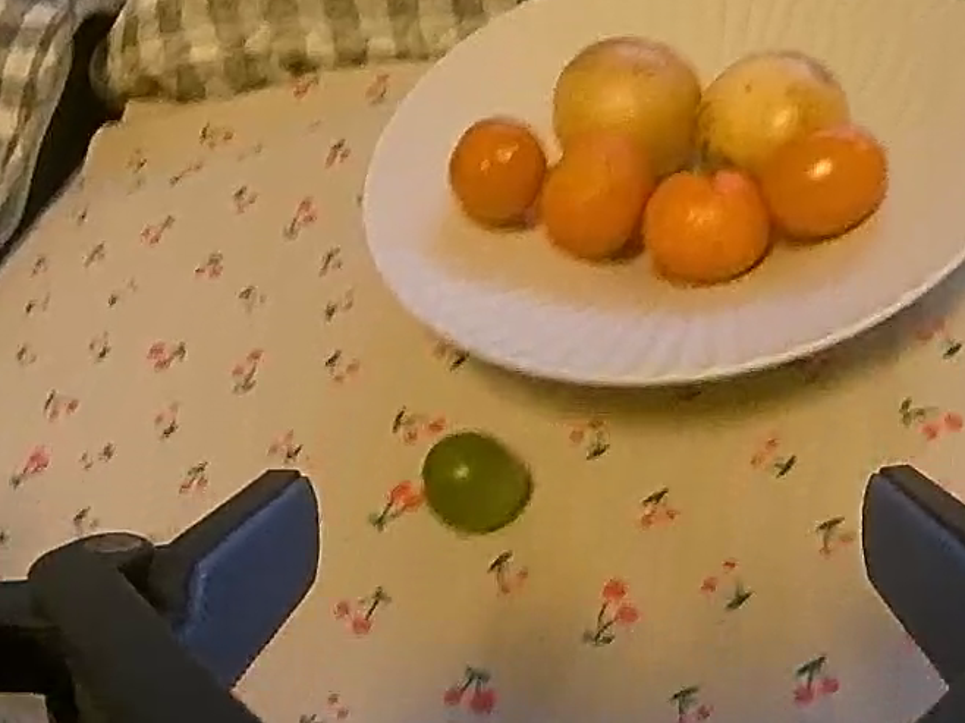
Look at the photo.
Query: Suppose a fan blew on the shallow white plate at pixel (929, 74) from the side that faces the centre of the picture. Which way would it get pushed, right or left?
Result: Right.
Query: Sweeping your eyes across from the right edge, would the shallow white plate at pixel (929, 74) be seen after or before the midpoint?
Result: Before.
